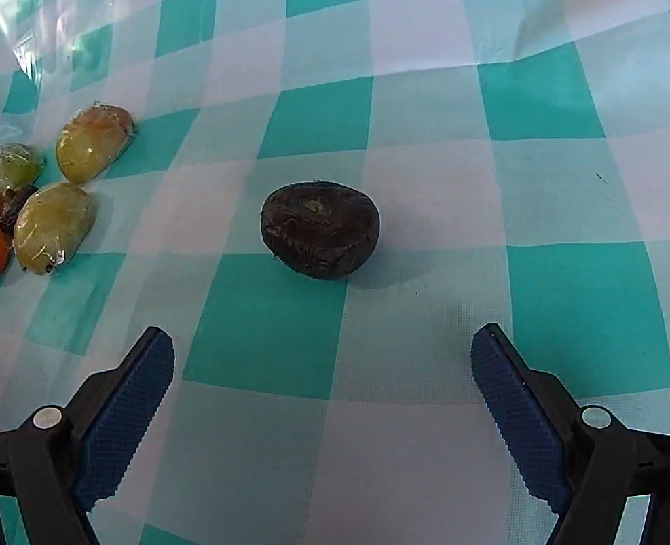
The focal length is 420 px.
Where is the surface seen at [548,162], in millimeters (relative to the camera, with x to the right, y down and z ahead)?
(91, -44, 157)

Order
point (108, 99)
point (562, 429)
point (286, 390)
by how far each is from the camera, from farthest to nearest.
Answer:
1. point (108, 99)
2. point (286, 390)
3. point (562, 429)

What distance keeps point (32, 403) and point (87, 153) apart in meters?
0.161

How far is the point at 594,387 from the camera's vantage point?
0.108m

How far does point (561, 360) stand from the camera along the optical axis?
11.6 centimetres

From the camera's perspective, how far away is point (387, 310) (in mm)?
143

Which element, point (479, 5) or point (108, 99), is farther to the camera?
point (108, 99)

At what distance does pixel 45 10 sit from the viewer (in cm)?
29.7

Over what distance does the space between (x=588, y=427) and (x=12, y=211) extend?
0.321 metres

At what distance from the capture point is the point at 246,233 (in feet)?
0.586

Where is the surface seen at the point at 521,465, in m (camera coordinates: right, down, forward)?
(0.042, 0.045, 0.081)

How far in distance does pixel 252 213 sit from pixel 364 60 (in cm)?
11.2

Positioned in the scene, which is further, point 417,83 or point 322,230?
point 417,83

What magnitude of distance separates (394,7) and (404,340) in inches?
7.55

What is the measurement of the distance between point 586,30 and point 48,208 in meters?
0.308

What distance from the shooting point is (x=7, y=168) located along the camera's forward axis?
24.9 cm

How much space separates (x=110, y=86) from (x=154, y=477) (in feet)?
0.996

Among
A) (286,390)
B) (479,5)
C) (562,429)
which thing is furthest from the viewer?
(479,5)

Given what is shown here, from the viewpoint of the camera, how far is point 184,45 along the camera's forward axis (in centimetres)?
26.2

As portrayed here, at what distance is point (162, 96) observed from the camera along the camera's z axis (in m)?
0.263

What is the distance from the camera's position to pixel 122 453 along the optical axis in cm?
7.9

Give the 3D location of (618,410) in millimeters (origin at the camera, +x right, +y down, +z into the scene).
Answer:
(86, 45, 102)
